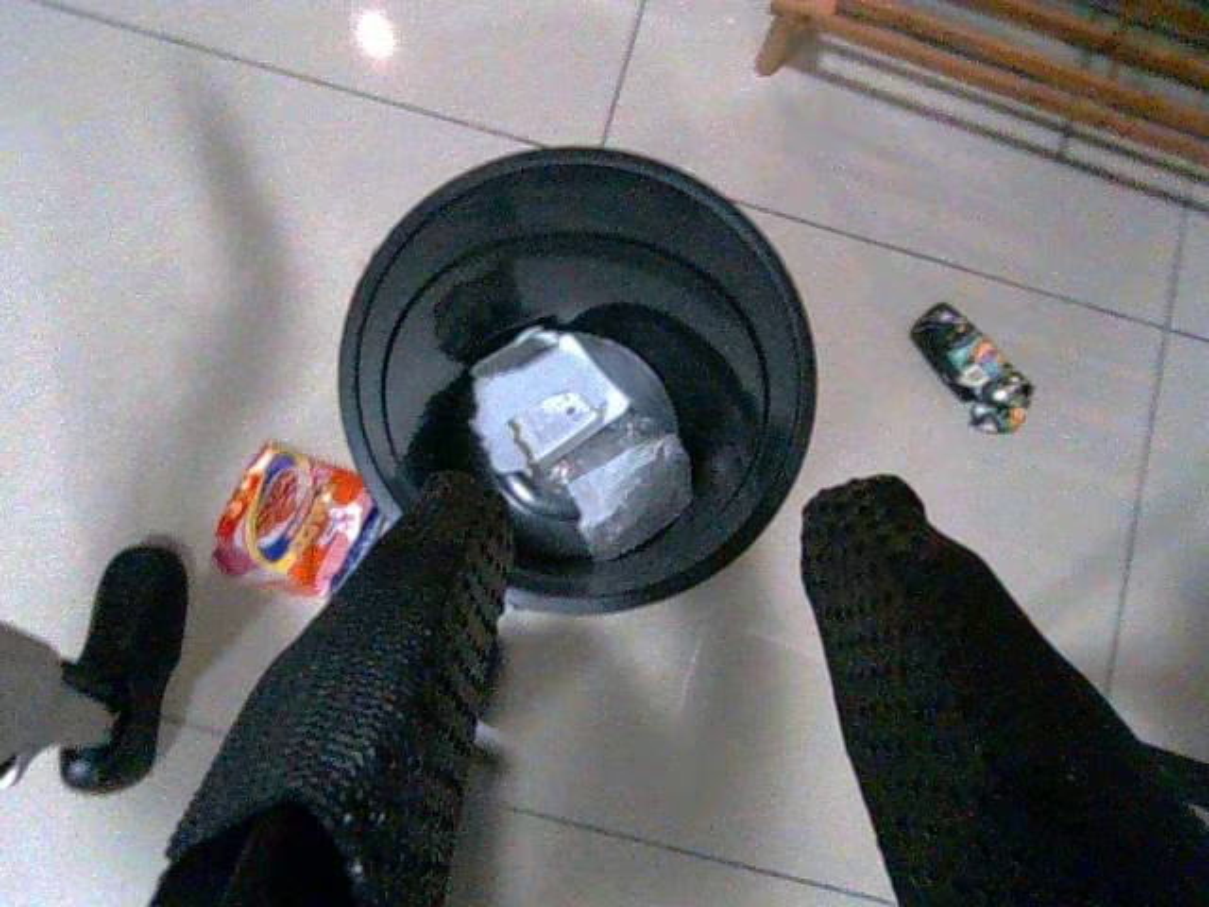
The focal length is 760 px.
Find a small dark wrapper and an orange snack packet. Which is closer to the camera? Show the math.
Small dark wrapper: pixel (973, 367), depth ≈ 65.9 cm
Orange snack packet: pixel (288, 518), depth ≈ 59.4 cm
Comparison: 59.4 < 65.9
Answer: orange snack packet
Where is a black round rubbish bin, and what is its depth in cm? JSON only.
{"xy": [569, 248], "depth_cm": 49.4}
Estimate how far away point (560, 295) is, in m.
0.573
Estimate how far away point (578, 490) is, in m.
0.590
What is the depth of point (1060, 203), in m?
0.687
